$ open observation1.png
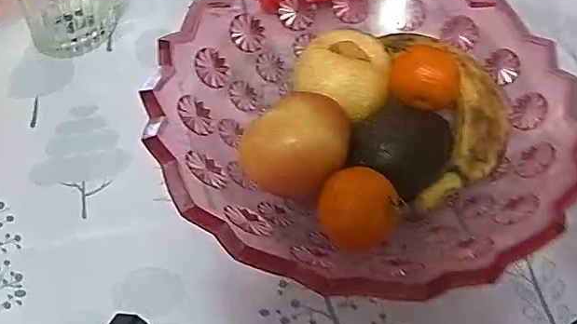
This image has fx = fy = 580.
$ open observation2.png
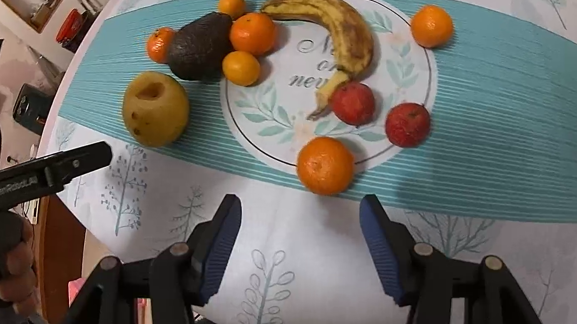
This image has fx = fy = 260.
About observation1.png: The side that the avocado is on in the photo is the right.
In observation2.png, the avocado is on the left.
